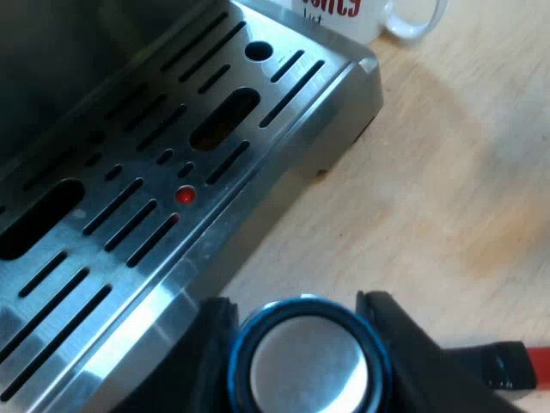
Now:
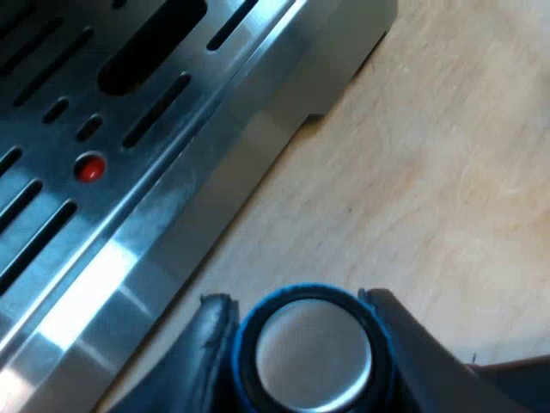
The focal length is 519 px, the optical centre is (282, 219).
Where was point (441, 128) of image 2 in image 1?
[406, 185]
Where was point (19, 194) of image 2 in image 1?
[142, 207]
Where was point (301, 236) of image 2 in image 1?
[307, 249]
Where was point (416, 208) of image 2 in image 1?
[385, 237]
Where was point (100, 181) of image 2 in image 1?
[191, 203]
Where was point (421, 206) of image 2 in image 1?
[388, 236]
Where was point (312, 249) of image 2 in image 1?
[314, 258]
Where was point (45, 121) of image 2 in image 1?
[158, 163]
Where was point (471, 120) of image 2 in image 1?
[427, 181]
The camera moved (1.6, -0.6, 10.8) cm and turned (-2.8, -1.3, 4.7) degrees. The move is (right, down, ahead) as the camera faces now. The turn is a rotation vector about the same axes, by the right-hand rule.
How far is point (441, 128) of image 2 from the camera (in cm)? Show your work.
In image 1: (406, 185)
Lens distortion: small
Corrected for the turn = (406, 185) rotated by (2.8, 1.3, -4.7) degrees = (415, 149)
Shift in x = 415 - 441 = -26 px
Pixels from centre = 415 - 282 = 133 px
Depth = (focal length · move right - pixels from centre · move ahead) / shift = (519 · 1.6 - 133 · 10.8) / (-26) = (830.4 - 1436.4) / (-26) = -606 / (-26) = 23.3 cm
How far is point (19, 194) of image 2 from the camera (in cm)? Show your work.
In image 1: (142, 207)
Lens distortion: small
Corrected for the turn = (142, 207) rotated by (2.8, 1.3, -4.7) degrees = (153, 193)
Shift in x = 153 - 19 = 134 px
Pixels from centre = 153 - 282 = -129 px
Depth = (focal length · move right - pixels from centre · move ahead) / shift = (519 · 1.6 - (-129) · 10.8) / 134 = (830.4 - (-1393.2)) / 134 = 2223.6 / 134 = 16.6 cm
